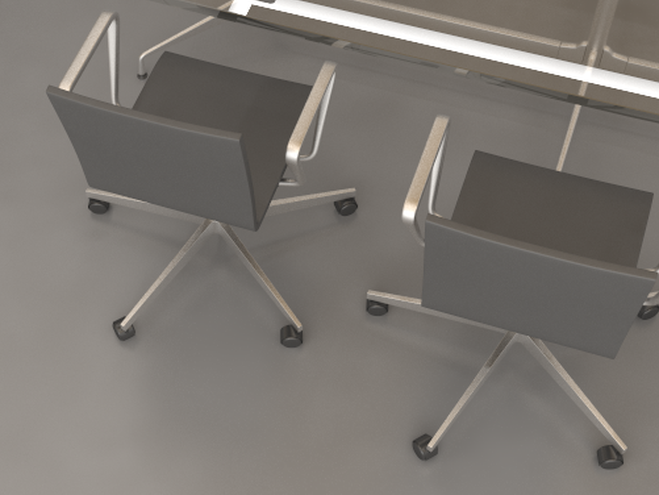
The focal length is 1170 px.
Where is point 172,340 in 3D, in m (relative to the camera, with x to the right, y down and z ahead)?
(-0.40, 0.24, 2.94)

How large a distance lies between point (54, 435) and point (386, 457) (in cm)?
81

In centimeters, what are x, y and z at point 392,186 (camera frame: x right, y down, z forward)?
(17, -16, 322)

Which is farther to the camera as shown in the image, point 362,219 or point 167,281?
point 362,219

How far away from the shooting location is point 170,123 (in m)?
2.30

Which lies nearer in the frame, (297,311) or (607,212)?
(607,212)

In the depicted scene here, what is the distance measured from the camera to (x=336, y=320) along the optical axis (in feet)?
9.76

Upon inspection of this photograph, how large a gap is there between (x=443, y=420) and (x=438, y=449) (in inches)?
3.1

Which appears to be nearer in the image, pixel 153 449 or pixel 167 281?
pixel 153 449

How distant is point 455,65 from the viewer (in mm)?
2491

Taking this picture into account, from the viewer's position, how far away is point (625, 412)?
9.29 feet

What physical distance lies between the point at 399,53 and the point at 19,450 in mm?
1294

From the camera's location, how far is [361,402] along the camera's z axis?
9.33 ft

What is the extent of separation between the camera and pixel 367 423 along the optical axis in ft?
9.22

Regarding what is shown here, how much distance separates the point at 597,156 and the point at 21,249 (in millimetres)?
1590

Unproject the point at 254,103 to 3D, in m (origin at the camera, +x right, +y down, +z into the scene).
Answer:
(-0.18, -0.34, 2.83)

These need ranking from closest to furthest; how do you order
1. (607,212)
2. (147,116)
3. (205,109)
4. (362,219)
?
(147,116), (607,212), (205,109), (362,219)

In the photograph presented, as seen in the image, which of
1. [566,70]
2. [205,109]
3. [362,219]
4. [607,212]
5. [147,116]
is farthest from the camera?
[362,219]

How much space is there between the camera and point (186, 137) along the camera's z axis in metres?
2.32

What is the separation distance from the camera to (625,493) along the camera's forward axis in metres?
2.71

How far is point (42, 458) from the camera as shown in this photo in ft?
9.02

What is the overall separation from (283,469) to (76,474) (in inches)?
19.5

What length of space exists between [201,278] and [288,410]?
0.45 metres
